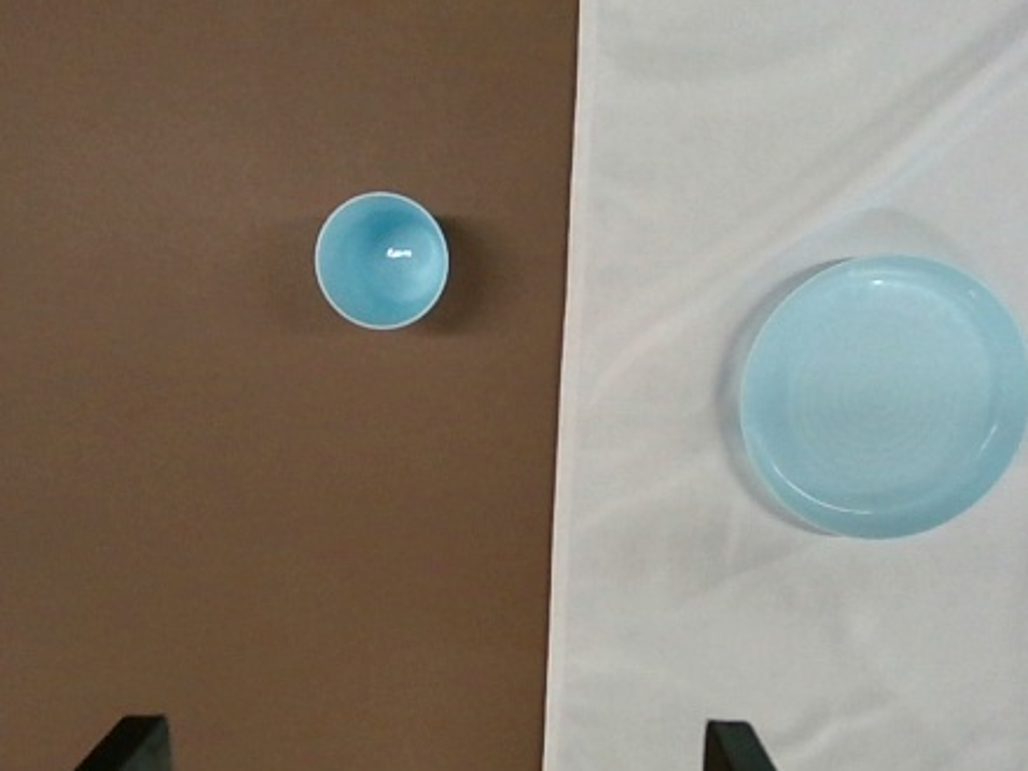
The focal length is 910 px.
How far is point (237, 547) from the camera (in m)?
0.631
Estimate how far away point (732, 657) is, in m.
0.628
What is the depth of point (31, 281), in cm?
60.8
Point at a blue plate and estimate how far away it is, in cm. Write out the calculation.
Position in the image: (881, 393)
Edge pixels: (884, 255), (884, 536)
Size in pixels = 536 − 255 = 281 px
Actual size ≈ 18.5 cm
Distance = focal length × actual size / size in pixels = 910 × 18.5 / 281 = 59.9 cm
